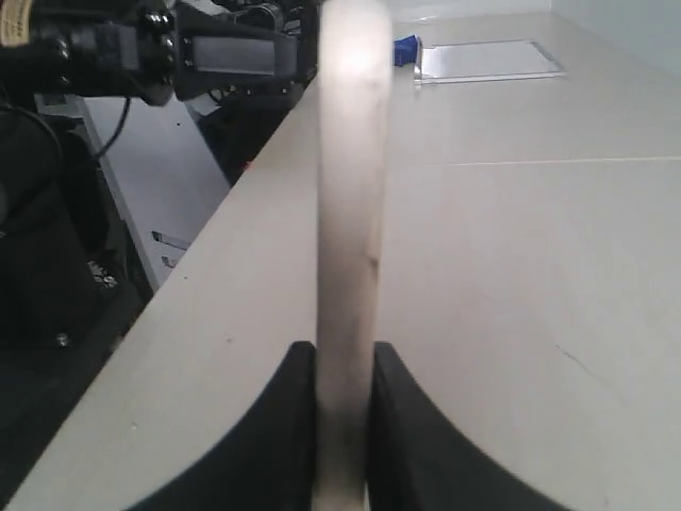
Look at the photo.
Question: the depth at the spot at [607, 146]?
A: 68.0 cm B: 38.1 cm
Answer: A

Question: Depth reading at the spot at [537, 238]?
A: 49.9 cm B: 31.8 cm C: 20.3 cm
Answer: A

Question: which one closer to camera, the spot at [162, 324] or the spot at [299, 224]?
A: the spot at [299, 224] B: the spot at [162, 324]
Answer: B

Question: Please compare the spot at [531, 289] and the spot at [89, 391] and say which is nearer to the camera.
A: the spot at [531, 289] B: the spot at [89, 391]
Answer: B

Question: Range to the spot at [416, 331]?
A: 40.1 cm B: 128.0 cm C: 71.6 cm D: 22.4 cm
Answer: A

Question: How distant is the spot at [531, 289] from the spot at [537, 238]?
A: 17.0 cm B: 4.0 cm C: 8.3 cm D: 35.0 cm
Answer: C

